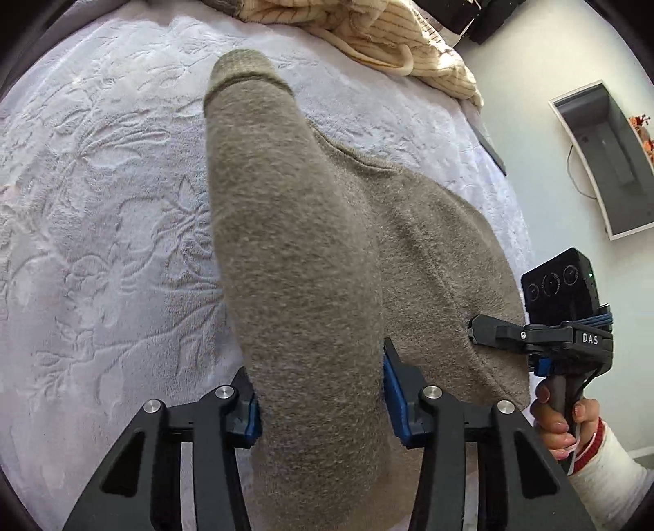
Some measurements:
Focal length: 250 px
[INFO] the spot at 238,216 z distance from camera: 8.2 centimeters
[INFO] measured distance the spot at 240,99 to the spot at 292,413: 12.9 centimeters
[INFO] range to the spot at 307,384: 7.9 centimeters
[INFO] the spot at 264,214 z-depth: 8.2 centimeters
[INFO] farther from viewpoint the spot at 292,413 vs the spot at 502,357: the spot at 502,357
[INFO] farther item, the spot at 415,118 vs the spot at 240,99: the spot at 415,118
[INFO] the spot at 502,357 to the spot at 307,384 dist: 16.0 centimeters
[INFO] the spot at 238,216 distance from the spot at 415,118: 35.0 centimeters
